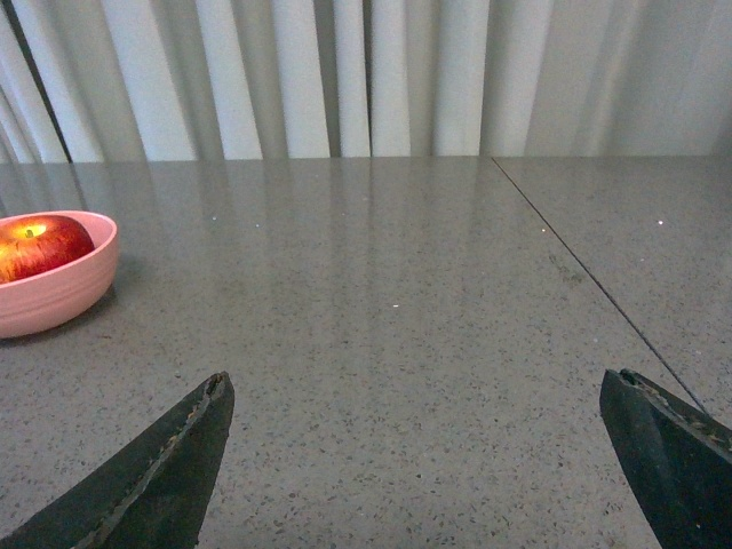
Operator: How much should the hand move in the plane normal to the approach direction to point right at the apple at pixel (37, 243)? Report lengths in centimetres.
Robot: 25.1 centimetres to the left, 7.3 centimetres down.
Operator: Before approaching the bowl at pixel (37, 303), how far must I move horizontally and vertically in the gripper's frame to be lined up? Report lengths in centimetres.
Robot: 22.3 centimetres to the left, 9.0 centimetres down.
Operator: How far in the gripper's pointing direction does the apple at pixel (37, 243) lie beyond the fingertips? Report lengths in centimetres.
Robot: 22.4 centimetres.
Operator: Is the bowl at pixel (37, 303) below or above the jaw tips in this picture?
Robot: Above.
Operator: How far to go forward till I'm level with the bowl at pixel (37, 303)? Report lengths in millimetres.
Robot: 170 millimetres.
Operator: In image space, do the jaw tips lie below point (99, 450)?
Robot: No.
